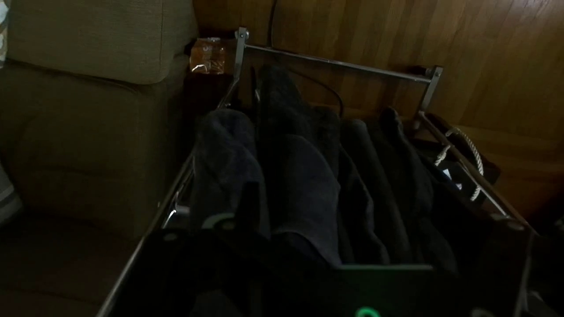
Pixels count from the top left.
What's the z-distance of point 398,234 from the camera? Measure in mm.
approximately 485 millimetres
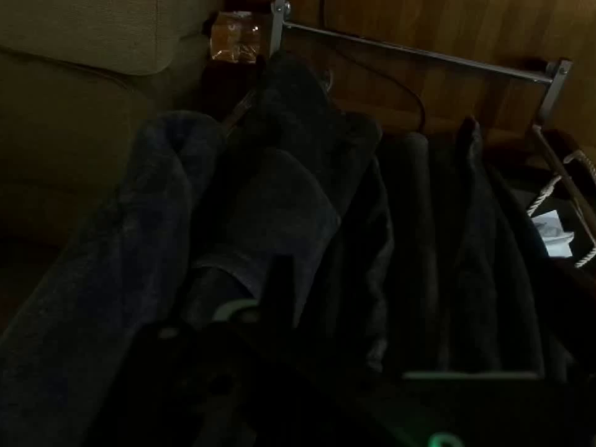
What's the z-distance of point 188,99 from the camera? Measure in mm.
approximately 1169 millimetres
